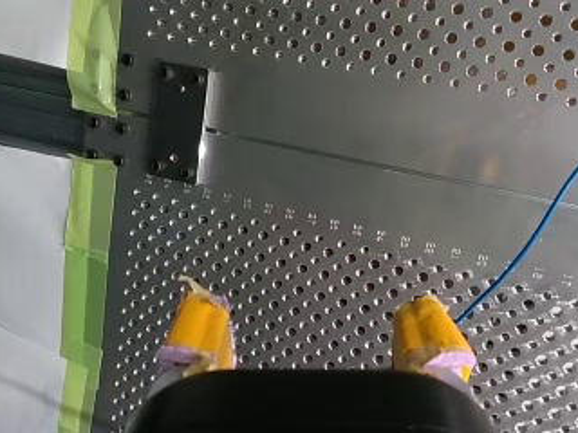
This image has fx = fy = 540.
### I'd like the distance from the camera to the point at x=542, y=390. A rough figure will do.
Around 16 inches.

### What's the range from the camera to the point at x=419, y=253? A rough figure will do.
I'd estimate 17 inches.

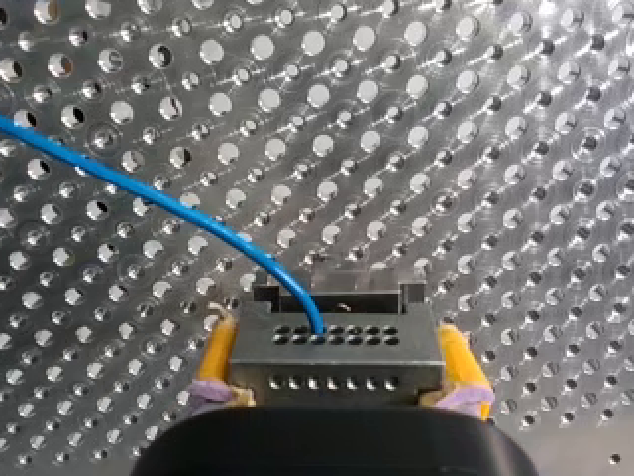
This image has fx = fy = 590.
### I'd like the distance from the camera to the point at x=147, y=338. A rough figure will do.
Around 11 inches.

### What's the range from the camera to the point at x=230, y=201? A rough figure will do.
I'd estimate 10 inches.

